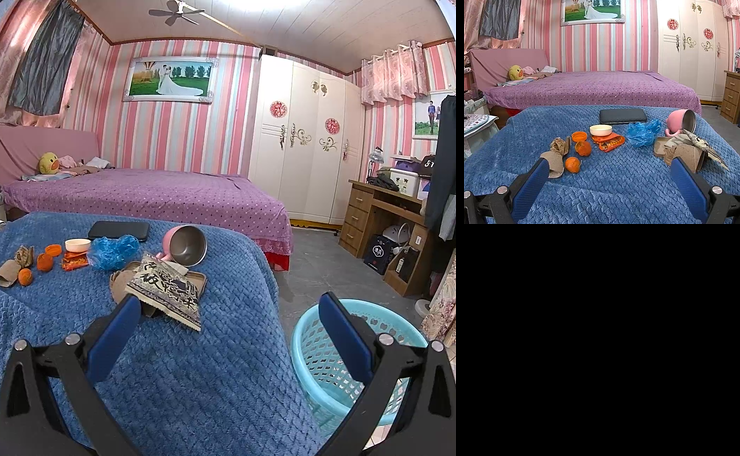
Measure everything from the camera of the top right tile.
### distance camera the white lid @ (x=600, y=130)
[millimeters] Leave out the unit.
385

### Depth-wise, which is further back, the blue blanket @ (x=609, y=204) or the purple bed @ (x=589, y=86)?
purple bed

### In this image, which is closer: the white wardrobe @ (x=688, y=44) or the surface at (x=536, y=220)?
surface at (x=536, y=220)

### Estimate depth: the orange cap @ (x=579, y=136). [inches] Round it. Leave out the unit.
15

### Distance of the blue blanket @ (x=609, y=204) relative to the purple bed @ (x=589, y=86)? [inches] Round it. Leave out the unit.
42

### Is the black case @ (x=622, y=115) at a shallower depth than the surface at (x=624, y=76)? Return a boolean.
true

